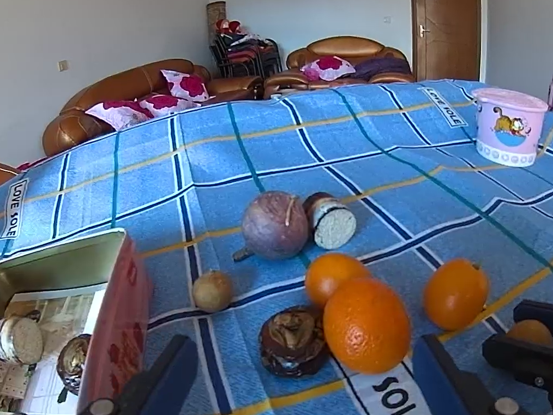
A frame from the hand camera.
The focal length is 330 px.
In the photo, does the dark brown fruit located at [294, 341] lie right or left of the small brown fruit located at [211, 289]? Right.
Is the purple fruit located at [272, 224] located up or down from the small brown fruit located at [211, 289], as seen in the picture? Up.
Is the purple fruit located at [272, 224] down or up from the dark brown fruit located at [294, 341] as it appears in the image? Up.
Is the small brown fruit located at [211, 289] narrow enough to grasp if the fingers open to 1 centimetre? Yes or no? No.
